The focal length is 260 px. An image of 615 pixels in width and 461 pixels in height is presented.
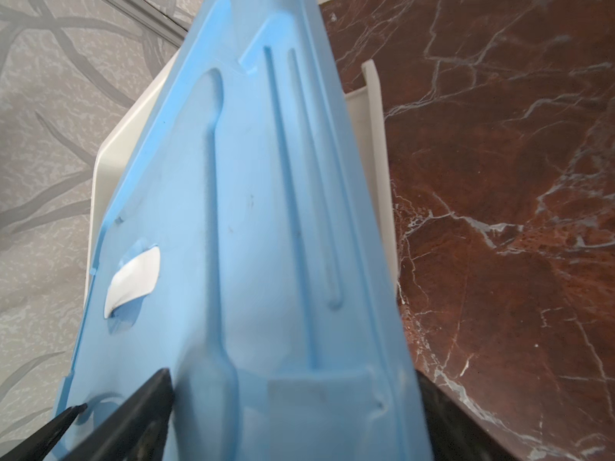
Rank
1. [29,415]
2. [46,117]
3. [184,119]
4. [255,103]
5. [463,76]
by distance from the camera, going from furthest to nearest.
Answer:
[29,415], [46,117], [463,76], [184,119], [255,103]

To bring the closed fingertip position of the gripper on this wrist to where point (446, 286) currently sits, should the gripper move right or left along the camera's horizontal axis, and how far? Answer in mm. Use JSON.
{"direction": "right", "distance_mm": 123}

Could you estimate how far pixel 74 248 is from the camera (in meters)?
0.49

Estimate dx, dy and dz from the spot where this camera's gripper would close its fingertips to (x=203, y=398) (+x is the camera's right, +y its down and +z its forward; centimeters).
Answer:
(-2.5, 0.2, -1.0)

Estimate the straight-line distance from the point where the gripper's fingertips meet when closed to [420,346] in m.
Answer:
0.18

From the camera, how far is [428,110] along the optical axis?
24.8cm

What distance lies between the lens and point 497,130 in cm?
21.7

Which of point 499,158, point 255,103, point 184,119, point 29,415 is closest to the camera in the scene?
point 255,103

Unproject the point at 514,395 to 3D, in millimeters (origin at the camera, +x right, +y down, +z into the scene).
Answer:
(145, 109, 196)

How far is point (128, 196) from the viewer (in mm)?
190

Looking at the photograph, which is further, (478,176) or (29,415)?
(29,415)

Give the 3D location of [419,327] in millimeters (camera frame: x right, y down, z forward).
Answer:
(95, 78, 233)

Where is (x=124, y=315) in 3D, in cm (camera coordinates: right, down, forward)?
(-11.8, 5.1, 15.7)

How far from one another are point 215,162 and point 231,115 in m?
0.02

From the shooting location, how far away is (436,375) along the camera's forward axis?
0.22m

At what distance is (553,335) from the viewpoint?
0.619 feet

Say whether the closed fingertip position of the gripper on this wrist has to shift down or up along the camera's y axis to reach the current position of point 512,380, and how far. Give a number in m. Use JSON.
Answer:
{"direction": "down", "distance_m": 0.049}

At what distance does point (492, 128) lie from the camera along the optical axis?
220 mm

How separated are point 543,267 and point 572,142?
8.1cm

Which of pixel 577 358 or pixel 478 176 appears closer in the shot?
pixel 577 358

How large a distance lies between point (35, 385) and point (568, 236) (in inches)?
33.79

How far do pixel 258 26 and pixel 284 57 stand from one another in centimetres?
2.0

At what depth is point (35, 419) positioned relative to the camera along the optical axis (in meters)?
0.51

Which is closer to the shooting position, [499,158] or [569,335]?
[569,335]

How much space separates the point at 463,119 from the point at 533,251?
11.1 cm

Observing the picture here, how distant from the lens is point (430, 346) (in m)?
0.23
